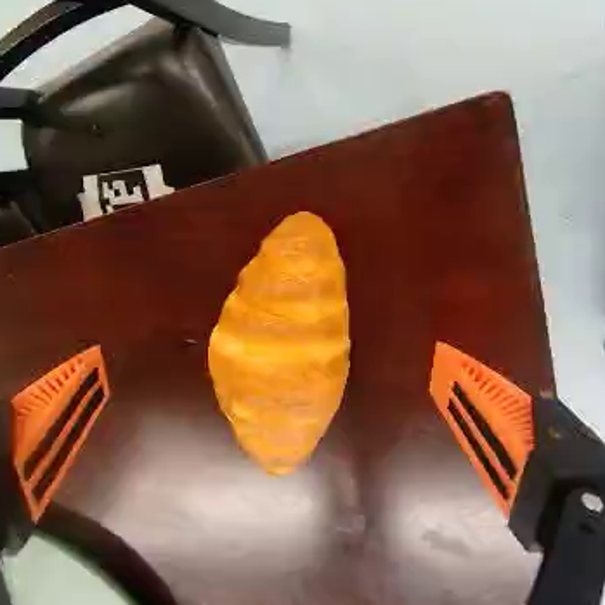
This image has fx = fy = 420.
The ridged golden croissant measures 64 mm across.
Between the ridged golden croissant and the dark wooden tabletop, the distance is 76 mm.
